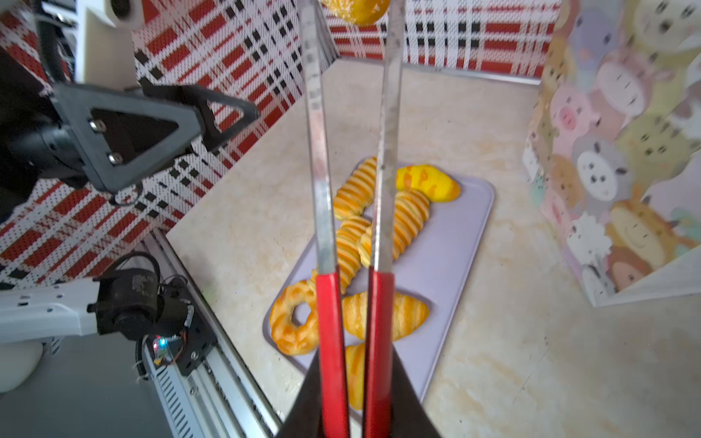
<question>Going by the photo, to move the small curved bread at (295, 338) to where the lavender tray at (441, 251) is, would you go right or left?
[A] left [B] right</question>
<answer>[B] right</answer>
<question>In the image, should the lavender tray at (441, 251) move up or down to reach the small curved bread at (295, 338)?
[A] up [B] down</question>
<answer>[B] down</answer>
